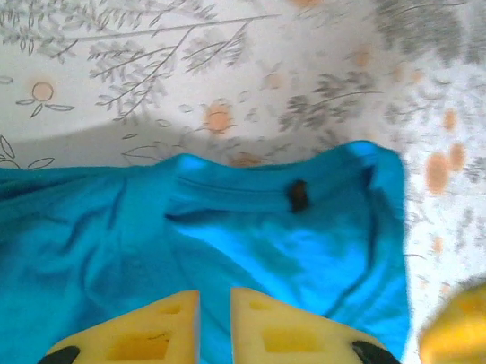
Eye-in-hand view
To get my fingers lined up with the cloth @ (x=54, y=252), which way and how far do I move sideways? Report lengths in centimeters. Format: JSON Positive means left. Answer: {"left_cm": 6.0}
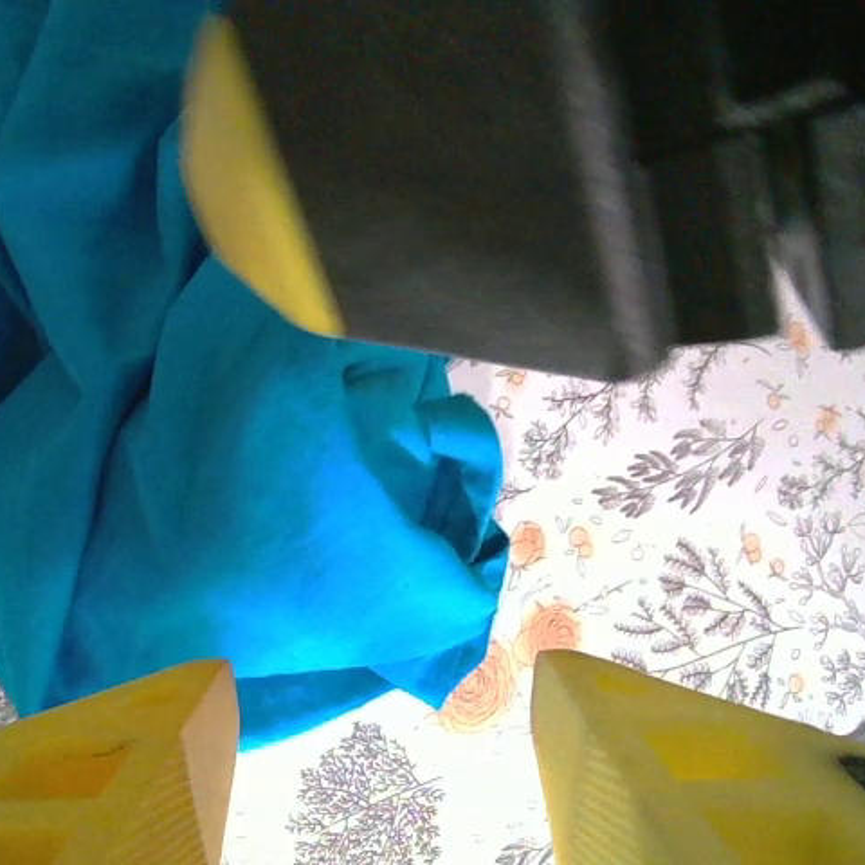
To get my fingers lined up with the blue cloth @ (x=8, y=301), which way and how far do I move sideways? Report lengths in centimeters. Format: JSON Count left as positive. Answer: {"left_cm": 10.6}
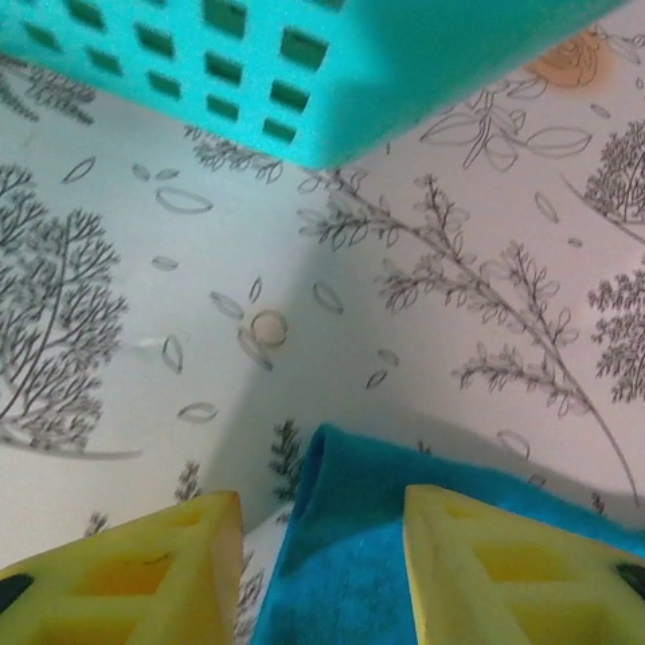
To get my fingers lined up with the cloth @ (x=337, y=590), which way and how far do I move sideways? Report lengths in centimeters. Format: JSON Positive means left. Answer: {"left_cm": -0.3}
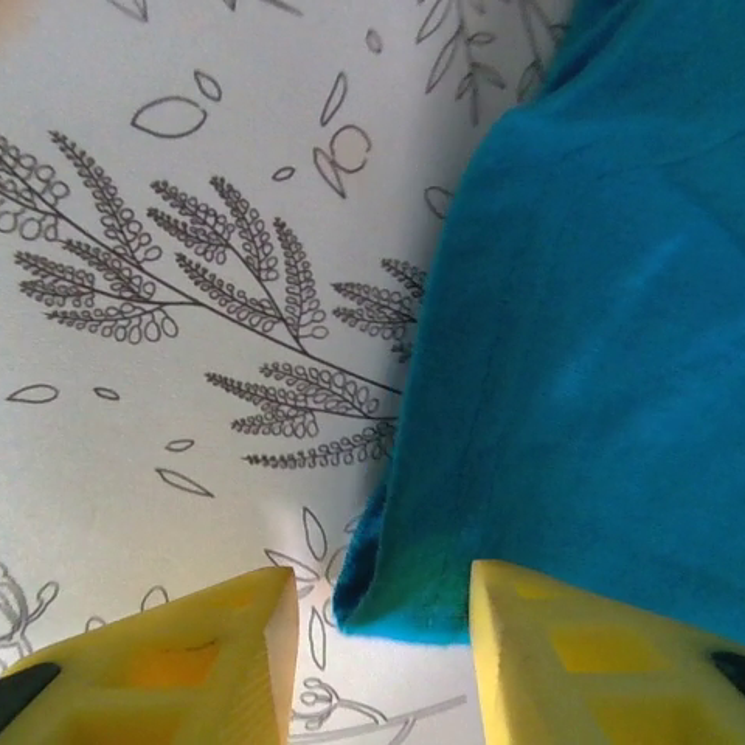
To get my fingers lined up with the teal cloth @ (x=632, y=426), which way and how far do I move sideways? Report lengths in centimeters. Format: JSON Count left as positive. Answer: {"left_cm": -4.4}
